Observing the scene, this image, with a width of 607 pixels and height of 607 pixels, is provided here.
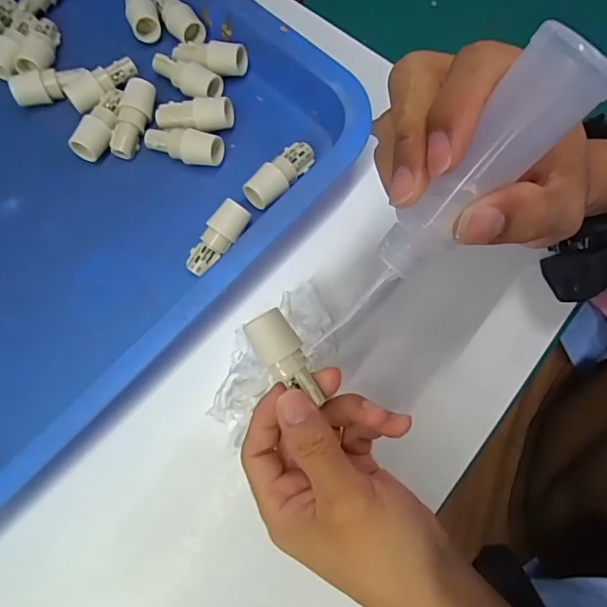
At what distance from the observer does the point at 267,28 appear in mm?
323

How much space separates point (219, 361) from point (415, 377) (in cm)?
13.4

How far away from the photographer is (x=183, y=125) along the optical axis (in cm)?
33.0

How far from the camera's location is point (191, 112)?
328 millimetres

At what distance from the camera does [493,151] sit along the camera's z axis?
15.9cm

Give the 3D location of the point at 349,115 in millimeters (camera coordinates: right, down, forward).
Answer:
(29, -117, 295)

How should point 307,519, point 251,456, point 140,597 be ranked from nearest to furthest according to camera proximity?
point 307,519 < point 251,456 < point 140,597

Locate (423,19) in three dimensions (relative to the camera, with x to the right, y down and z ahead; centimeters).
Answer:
(10.4, -24.5, 40.8)

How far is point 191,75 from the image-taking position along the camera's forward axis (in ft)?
1.104

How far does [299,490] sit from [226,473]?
99 mm

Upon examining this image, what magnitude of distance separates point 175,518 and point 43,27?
0.377 metres

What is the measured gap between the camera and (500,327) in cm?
30.6

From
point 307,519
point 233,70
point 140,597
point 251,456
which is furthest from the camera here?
point 233,70

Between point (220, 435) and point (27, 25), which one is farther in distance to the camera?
point (27, 25)

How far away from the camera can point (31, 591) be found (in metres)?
0.298

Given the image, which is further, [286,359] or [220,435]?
[220,435]

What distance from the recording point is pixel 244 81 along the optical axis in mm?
350

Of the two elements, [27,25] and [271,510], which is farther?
[27,25]

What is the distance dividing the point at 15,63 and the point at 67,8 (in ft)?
0.259

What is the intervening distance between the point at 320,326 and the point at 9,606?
0.264 meters

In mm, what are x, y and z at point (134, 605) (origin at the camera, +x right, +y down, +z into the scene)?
(-108, 194, 301)

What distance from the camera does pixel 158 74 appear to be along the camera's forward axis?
0.350 meters

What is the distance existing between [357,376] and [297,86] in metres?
0.206
